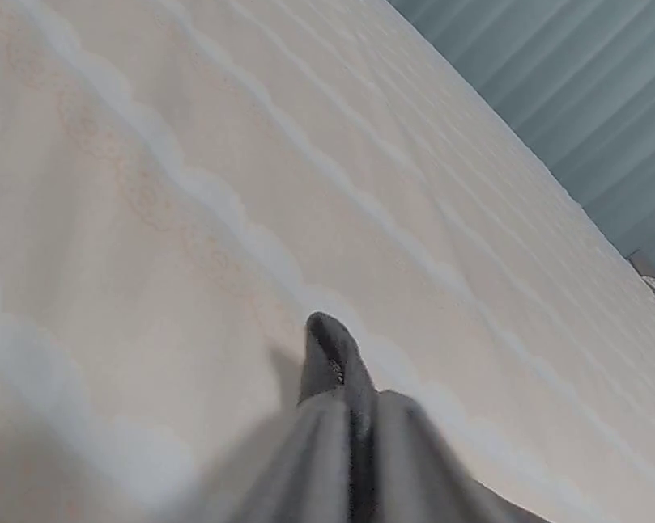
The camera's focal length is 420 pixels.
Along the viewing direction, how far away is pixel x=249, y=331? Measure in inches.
Somewhere near 4.7 inches.
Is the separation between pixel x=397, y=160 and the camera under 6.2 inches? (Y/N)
N
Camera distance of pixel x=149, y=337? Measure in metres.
Pixel x=149, y=337 sits about 0.097 metres away.
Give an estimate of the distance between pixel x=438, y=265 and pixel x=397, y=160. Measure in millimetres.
I'd say 83 millimetres.
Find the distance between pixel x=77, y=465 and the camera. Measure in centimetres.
It's about 7.2 centimetres away.
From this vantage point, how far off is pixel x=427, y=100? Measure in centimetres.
Roughly 45.9 centimetres from the viewpoint.
